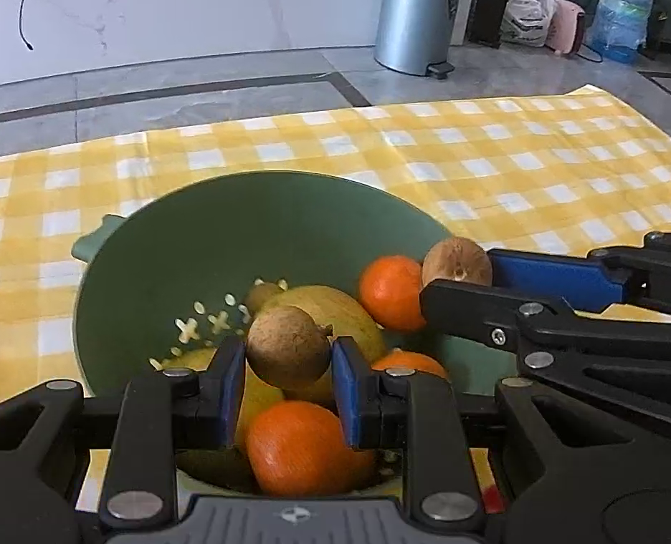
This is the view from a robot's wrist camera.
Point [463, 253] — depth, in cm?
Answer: Approx. 18.4 cm.
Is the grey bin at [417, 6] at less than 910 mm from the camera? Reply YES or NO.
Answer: NO.
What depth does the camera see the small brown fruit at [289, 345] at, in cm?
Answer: Approx. 14.4 cm.
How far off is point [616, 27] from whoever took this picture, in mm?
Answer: Approx. 2061 mm.
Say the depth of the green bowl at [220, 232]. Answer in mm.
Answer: Approx. 304 mm.
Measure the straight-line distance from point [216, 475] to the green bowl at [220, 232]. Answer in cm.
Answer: Approx. 14.8 cm.
